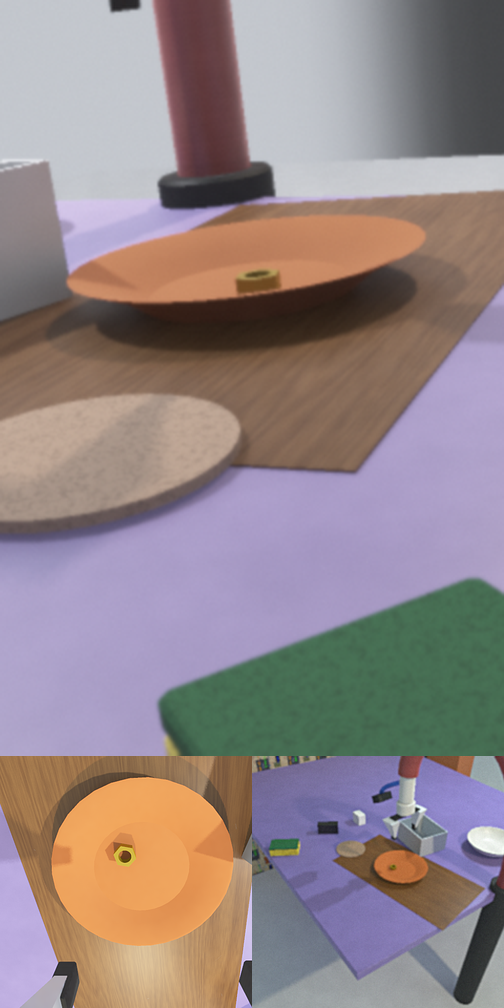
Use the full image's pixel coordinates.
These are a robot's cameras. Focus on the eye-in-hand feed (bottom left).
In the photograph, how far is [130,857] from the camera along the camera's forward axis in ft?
0.71

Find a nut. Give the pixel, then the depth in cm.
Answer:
(125, 861), 21.7 cm

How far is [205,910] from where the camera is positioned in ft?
0.76

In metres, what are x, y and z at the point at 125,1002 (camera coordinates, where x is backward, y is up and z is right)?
(-0.324, -0.178, 0.000)

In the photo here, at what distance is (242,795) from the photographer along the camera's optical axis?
0.20m

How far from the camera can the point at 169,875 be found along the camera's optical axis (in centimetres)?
22.9

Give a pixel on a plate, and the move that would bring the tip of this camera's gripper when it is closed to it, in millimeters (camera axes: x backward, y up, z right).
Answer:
(161, 870), offset (-122, 55, 21)

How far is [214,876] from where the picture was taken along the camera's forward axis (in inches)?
8.53

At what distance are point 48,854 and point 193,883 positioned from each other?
0.15 metres

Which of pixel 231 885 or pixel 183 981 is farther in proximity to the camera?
pixel 183 981

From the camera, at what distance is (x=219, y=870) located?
0.694ft

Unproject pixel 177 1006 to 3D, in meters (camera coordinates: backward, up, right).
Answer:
(-0.326, -0.187, 0.078)

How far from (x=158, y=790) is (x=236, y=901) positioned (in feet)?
0.50

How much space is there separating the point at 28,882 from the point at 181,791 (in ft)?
0.59

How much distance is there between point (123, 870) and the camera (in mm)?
227

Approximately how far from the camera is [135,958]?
28.5 cm
